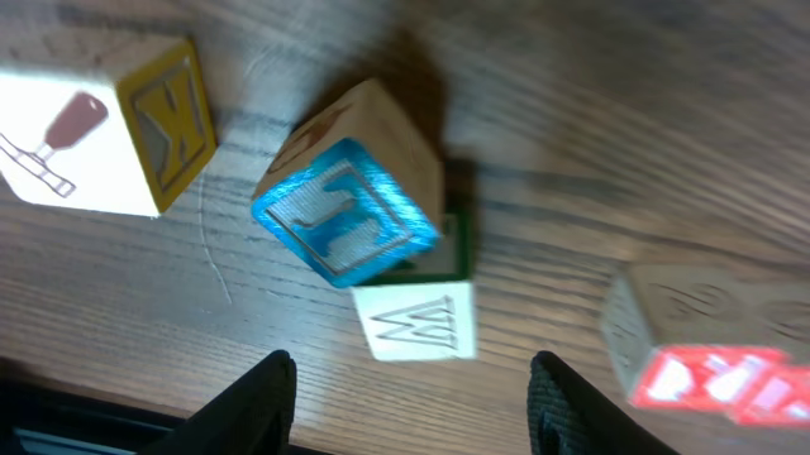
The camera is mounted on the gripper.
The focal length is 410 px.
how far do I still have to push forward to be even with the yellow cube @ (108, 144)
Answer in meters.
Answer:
Approximately 0.005 meters.
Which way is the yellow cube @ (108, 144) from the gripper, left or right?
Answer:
Left.
